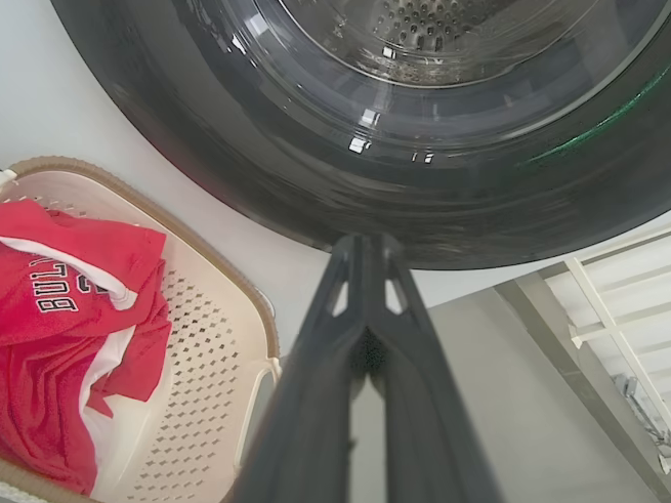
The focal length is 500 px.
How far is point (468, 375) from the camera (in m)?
1.280
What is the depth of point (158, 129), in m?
0.396
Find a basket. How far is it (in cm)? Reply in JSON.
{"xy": [180, 432], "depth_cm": 51.7}
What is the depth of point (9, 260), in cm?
37.8
